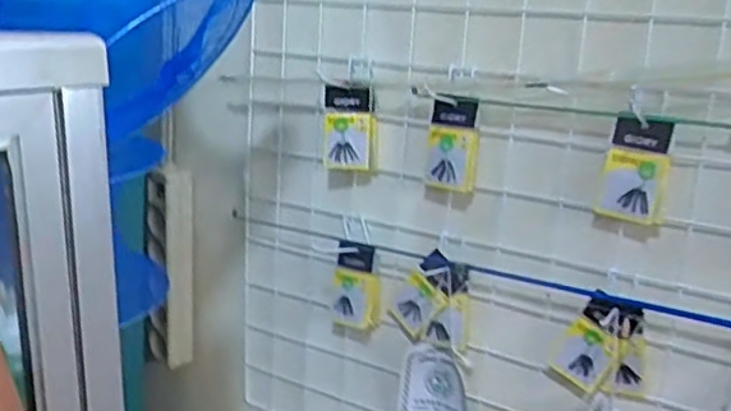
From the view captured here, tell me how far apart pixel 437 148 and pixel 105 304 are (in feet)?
1.282

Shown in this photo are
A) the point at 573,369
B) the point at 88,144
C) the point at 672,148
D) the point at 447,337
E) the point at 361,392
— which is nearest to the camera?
the point at 88,144

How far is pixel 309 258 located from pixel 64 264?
18.27 inches

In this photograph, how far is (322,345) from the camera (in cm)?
90.1

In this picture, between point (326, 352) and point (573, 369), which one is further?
point (326, 352)

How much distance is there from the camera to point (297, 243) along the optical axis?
2.916 feet

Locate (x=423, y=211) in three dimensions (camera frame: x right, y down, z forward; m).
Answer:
(0.063, 0.006, 0.794)

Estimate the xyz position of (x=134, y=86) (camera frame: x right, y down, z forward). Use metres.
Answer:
(-0.184, -0.095, 0.587)

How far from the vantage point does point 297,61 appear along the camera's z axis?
32.94 inches

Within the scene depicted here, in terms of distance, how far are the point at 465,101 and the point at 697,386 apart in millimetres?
341

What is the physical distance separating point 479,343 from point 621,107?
11.64 inches

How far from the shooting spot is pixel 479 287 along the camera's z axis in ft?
2.540

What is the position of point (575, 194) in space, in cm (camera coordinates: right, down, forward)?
(19.7, -1.0, 69.1)

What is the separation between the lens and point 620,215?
0.665 metres

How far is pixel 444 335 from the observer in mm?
790

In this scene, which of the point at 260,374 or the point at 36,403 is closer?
the point at 36,403

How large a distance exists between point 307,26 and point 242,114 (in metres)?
0.143

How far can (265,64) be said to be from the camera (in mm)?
862

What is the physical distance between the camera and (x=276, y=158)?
0.882 metres

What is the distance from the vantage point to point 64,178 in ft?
1.402

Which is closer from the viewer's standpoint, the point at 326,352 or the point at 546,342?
the point at 546,342

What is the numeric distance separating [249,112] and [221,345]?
31.2 centimetres

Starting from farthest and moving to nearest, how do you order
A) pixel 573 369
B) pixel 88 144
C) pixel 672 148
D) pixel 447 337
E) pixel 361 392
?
1. pixel 361 392
2. pixel 447 337
3. pixel 573 369
4. pixel 672 148
5. pixel 88 144
